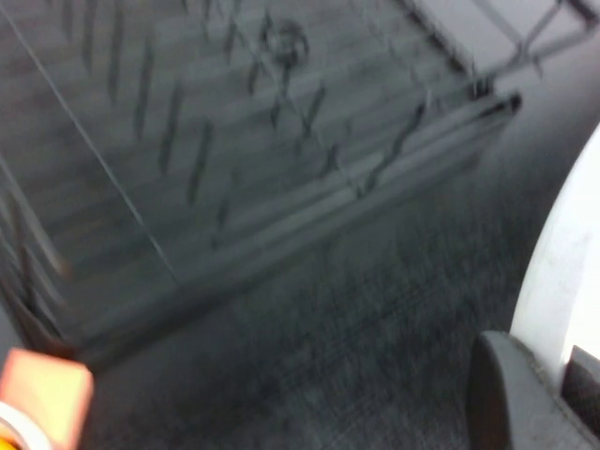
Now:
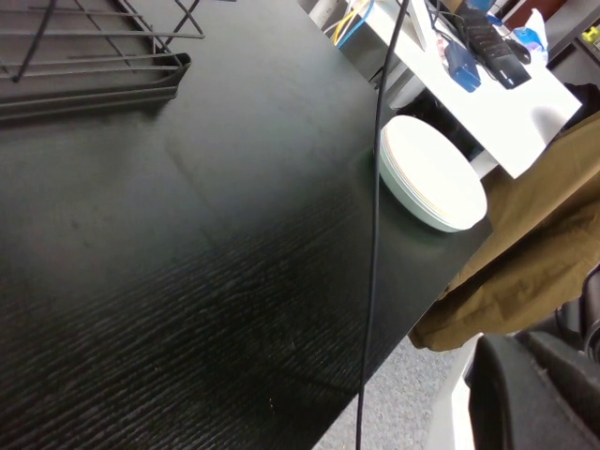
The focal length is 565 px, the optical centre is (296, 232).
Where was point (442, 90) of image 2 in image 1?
out of view
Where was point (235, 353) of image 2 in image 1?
out of view
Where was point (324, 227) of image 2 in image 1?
out of view
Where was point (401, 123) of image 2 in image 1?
out of view
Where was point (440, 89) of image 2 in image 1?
out of view
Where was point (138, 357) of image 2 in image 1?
out of view
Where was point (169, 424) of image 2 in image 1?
out of view
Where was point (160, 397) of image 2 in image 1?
out of view
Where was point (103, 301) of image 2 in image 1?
out of view
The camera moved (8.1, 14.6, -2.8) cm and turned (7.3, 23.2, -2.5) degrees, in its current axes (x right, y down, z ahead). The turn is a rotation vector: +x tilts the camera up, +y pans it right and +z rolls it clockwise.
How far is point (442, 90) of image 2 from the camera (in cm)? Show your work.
In image 1: out of view, so can't triangulate
Depth: about 117.5 cm
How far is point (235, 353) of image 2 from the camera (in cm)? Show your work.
In image 1: out of view, so can't triangulate
Depth: about 42.6 cm
